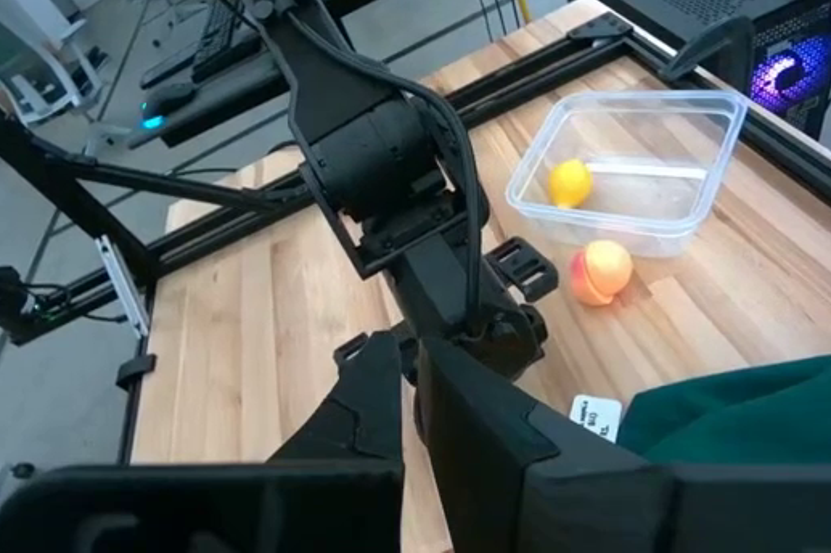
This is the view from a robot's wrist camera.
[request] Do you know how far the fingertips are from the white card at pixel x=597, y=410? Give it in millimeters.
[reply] Something like 364mm.
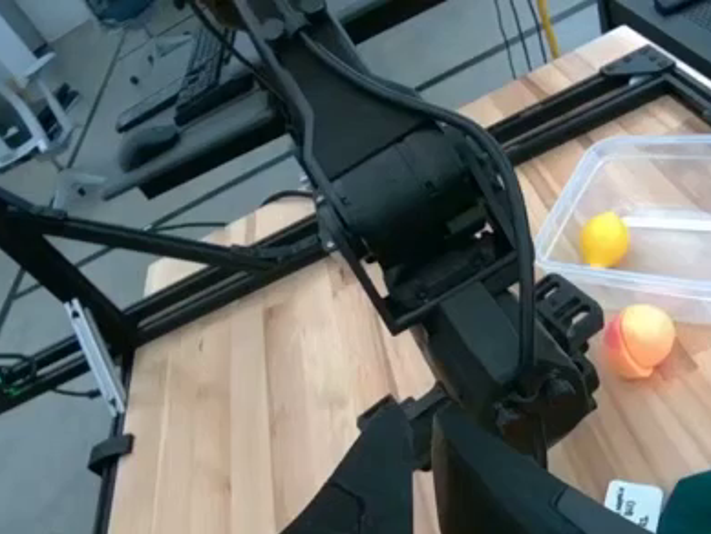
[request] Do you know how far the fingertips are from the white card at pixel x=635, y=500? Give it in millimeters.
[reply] Something like 365mm.
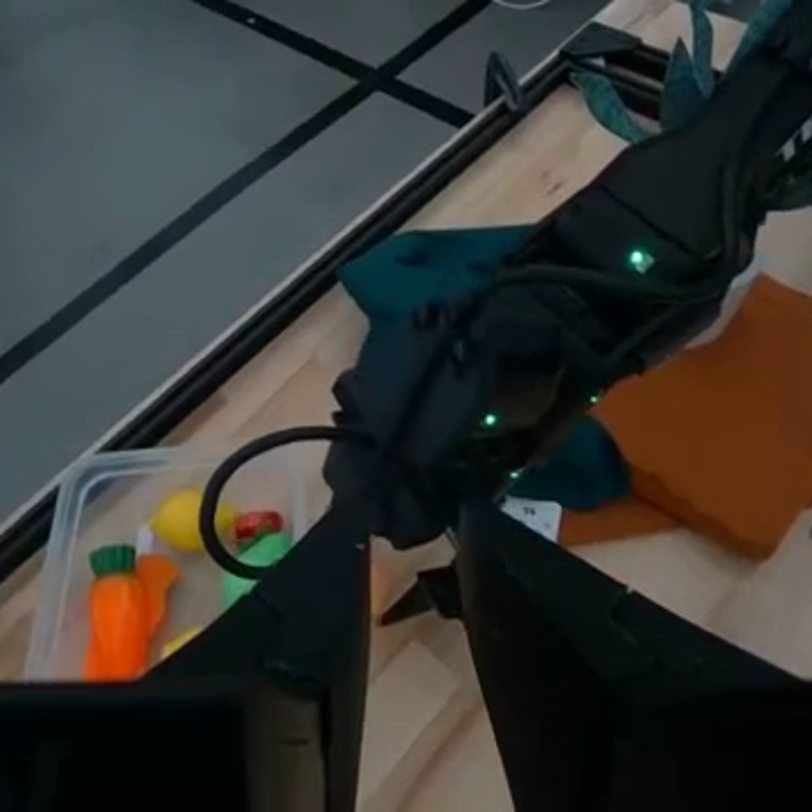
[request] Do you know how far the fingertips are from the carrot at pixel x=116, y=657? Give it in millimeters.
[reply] Something like 421mm.
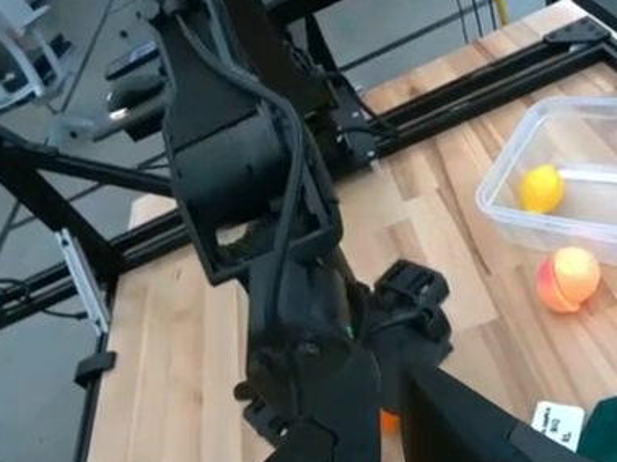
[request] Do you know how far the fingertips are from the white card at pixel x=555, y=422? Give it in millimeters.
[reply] Something like 358mm.
